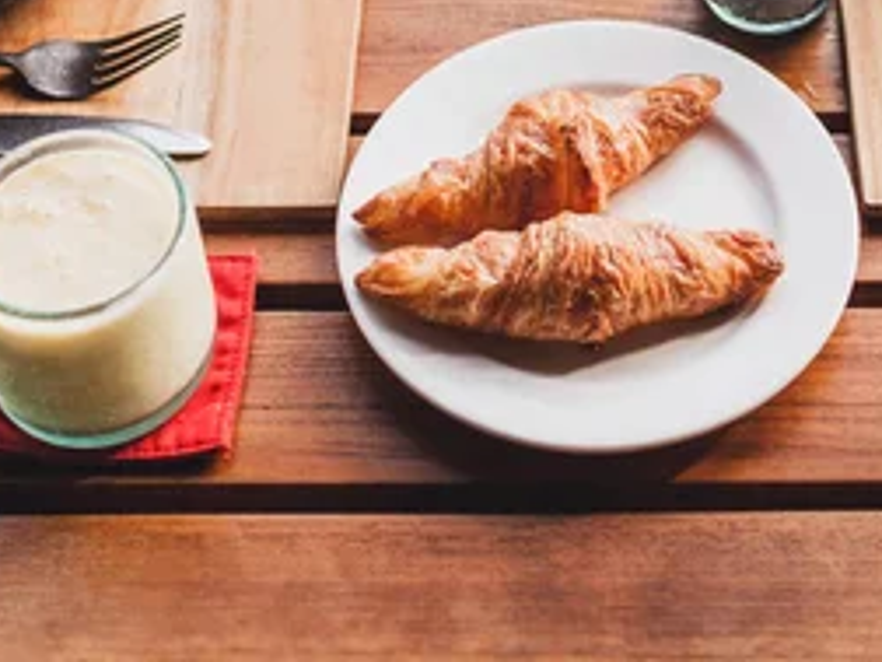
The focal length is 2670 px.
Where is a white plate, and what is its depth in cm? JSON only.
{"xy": [687, 190], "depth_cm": 99.5}
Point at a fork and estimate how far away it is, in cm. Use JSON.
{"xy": [29, 64], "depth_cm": 103.4}
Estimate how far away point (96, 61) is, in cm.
104.0
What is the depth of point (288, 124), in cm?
102.1
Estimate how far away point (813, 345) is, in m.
0.935
